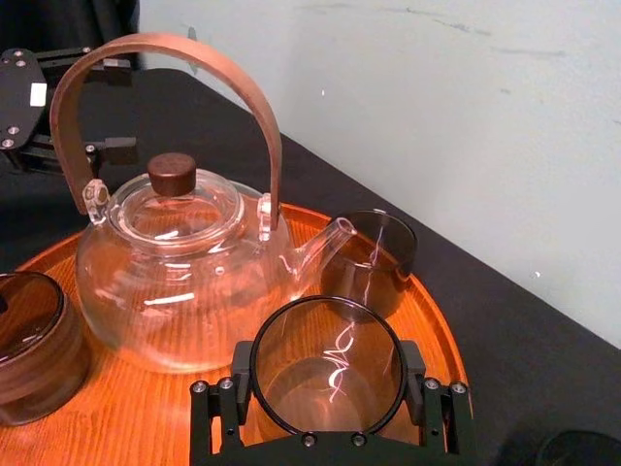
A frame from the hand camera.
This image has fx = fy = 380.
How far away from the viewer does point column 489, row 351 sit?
Roughly 282 millimeters.
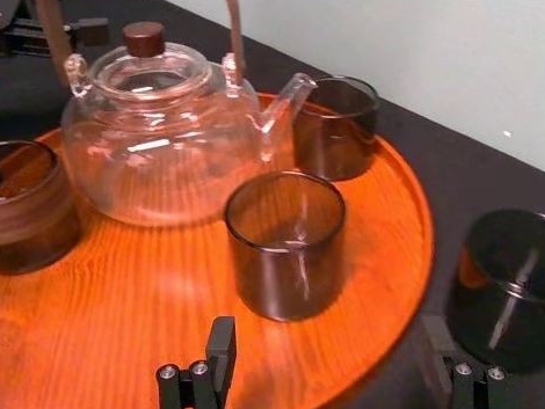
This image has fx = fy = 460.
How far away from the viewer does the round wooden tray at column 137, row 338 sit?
Roughly 258 millimeters.
